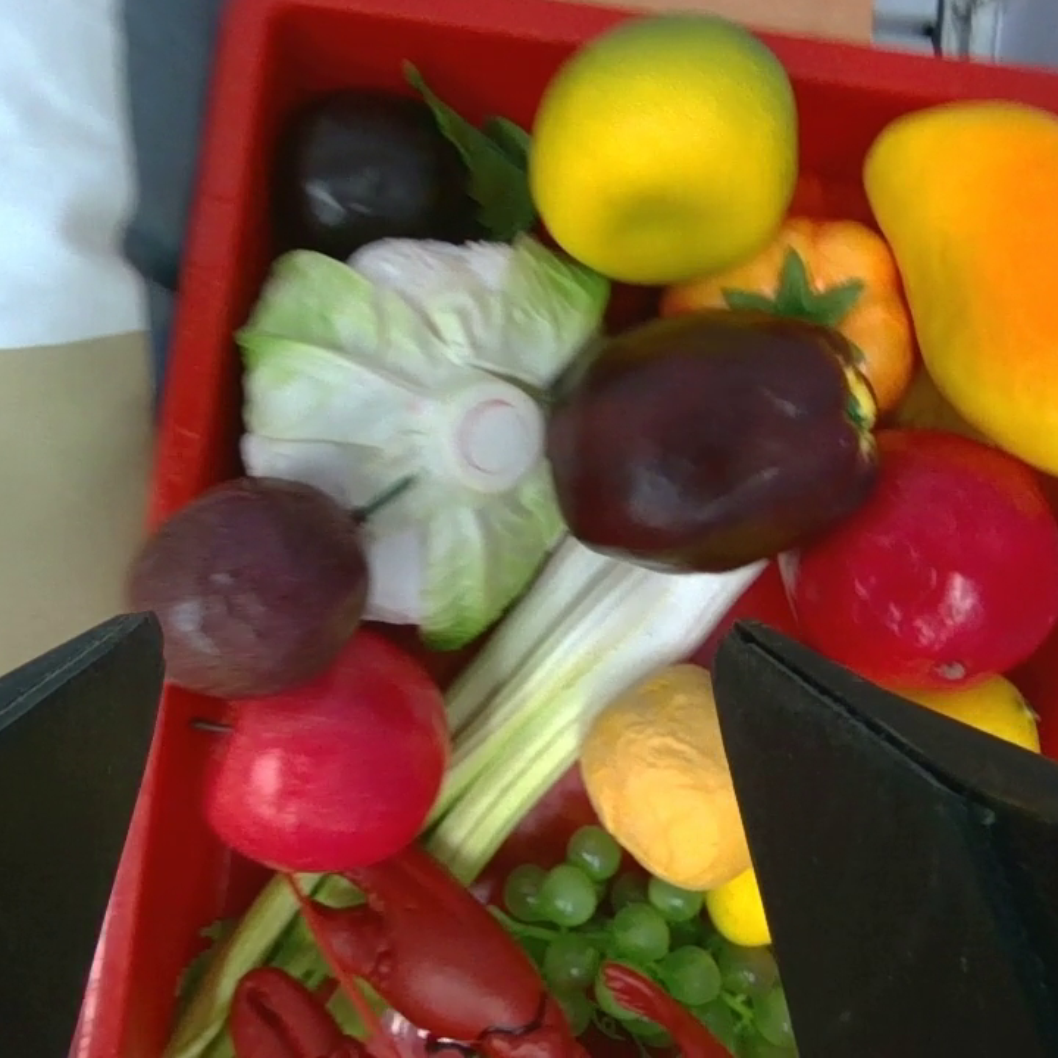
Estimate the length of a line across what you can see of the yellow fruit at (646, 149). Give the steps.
Real span ≈ 7.0 cm
Opposite edges: (532, 149), (795, 149)
Span in pixels = 795 - 532 = 263 px
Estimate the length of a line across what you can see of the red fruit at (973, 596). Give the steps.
Real span ≈ 6.0 cm
Opposite edges: (856, 511), (1039, 644)
Span in pixels = √((1039 - 856)² + (644 - 511)²) = 226 px
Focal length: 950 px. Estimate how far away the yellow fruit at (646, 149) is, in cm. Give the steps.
Depth = focal length · real span / span in pixels = 950 · 7.0 / 263 = 25.3 cm
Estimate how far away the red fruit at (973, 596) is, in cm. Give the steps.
Depth = focal length · real span / span in pixels = 950 · 6.0 / 226 = 25.2 cm
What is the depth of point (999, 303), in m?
0.251
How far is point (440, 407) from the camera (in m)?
0.267
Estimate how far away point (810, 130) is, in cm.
29.6
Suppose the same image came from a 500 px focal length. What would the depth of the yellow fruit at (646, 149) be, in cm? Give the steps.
Depth = focal length · real span / span in pixels = 500 · 7.0 / 263 = 13.3 cm
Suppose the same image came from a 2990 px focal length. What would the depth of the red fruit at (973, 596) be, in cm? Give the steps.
Depth = focal length · real span / span in pixels = 2990 · 6.0 / 226 = 79.4 cm
